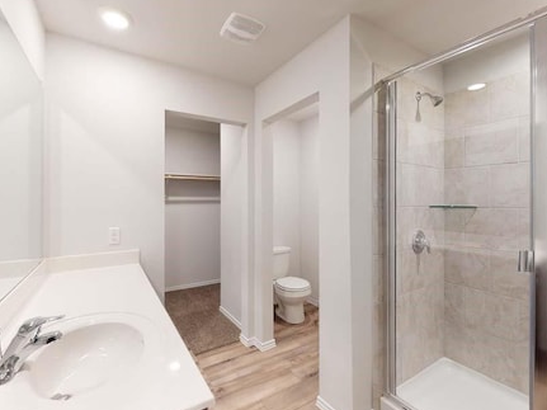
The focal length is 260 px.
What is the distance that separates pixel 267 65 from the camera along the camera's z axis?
199 cm

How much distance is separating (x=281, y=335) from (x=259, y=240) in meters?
0.97

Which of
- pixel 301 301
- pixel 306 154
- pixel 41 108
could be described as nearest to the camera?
pixel 41 108

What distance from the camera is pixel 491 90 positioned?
177cm

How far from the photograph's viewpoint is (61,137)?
1.57 metres

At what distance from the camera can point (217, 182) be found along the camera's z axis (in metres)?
4.06

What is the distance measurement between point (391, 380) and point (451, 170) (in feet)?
4.83

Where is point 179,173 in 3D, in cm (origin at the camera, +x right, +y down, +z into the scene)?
(-140, -47, 374)

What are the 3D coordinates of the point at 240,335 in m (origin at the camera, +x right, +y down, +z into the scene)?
(-0.33, 1.23, 2.47)

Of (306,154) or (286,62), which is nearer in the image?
(286,62)

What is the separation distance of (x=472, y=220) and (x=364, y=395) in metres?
1.36

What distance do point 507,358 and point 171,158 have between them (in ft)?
12.8

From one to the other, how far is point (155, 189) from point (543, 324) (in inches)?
88.6

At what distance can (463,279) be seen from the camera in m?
1.98

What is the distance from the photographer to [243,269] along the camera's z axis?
8.15ft

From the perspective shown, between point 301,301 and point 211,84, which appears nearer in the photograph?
point 211,84

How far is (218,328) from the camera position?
2635mm

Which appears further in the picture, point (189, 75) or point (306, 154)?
point (306, 154)

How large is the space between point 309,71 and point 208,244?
3.01 meters

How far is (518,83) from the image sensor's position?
1636mm

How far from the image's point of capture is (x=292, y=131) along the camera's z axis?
3.48m

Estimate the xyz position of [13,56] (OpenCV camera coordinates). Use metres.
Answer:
(-1.12, -0.63, 1.04)

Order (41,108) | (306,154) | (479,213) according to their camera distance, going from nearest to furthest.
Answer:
(41,108) → (479,213) → (306,154)
